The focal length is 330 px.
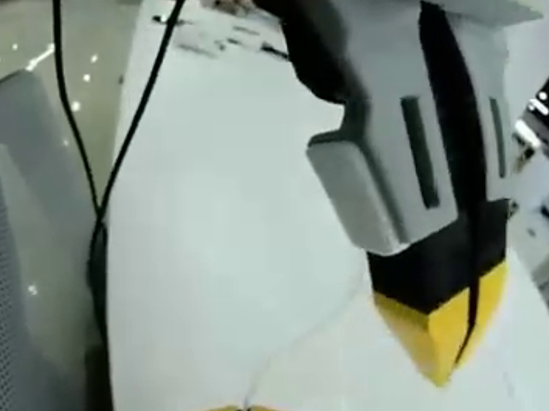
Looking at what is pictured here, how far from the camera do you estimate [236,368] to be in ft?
0.781

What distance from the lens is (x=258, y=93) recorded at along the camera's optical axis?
672mm

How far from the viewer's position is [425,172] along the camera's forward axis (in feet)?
0.255

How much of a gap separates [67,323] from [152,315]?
0.070 m

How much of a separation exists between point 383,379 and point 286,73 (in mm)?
823

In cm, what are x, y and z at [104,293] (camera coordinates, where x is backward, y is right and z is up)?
(-23.2, -13.6, -6.9)

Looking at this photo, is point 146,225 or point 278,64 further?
point 278,64

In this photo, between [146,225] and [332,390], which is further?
[146,225]

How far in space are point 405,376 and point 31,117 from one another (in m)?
0.433

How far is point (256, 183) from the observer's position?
42.9 cm

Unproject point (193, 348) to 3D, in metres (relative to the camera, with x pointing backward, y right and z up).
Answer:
(-0.234, -0.062, -0.111)

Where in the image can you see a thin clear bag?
[284, 346]

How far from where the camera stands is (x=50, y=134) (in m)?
0.216

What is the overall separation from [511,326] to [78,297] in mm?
763

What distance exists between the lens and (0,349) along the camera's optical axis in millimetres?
135

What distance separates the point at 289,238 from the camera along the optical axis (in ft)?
1.254

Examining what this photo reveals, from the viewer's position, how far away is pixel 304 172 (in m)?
0.511
